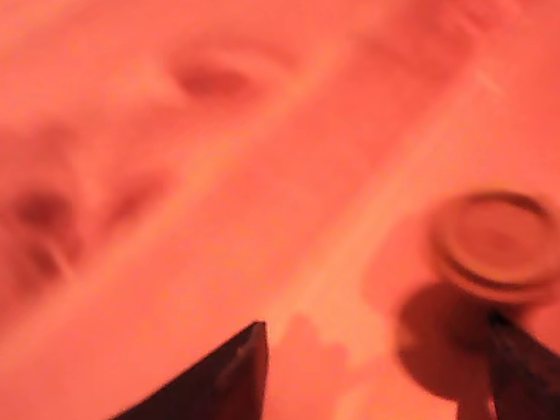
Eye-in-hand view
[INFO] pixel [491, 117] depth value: 19.2 cm.
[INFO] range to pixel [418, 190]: 17.5 cm.
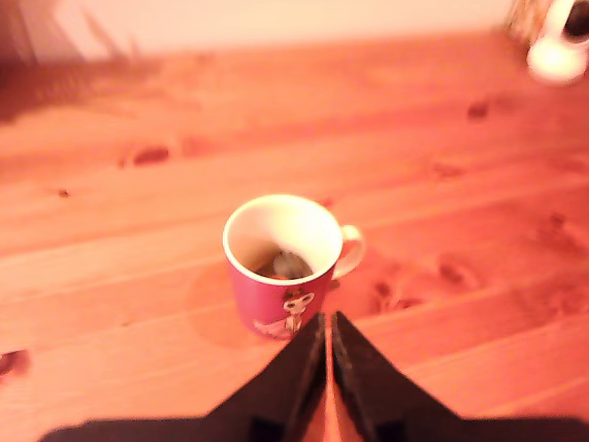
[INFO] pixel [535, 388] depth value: 32.0 cm.
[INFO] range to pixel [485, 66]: 64.0 cm.
